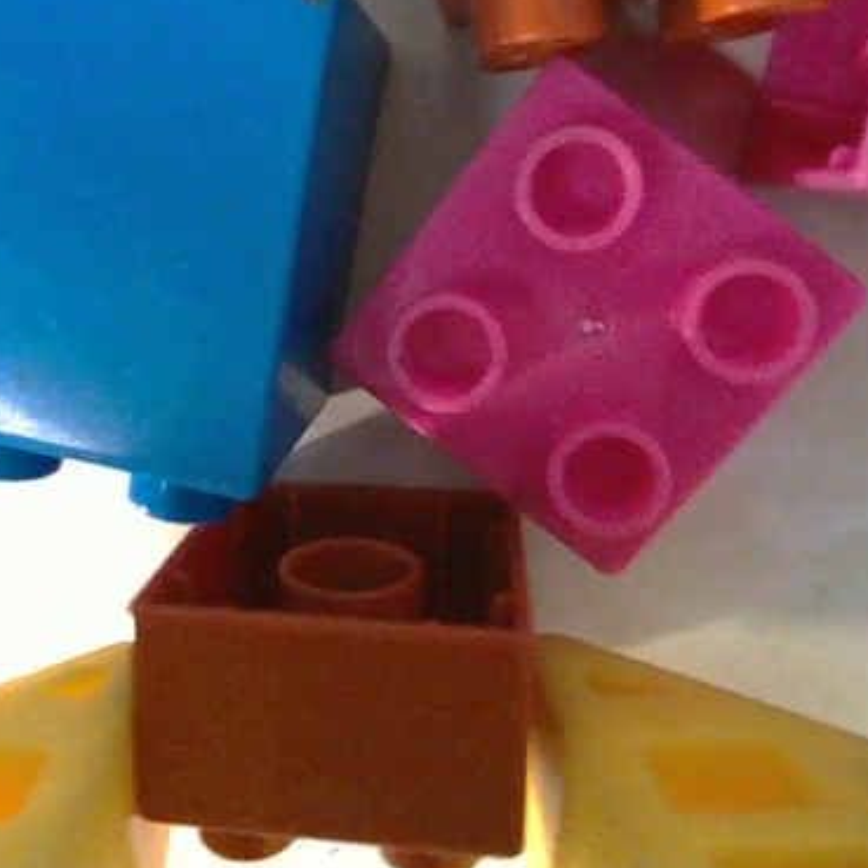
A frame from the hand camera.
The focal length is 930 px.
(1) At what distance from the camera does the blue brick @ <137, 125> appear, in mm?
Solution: about 66 millimetres
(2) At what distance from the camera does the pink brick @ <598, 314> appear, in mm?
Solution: about 73 millimetres
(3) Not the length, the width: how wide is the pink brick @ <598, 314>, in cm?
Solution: about 3.0 centimetres
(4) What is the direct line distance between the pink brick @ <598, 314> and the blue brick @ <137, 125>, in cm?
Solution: about 3.8 centimetres
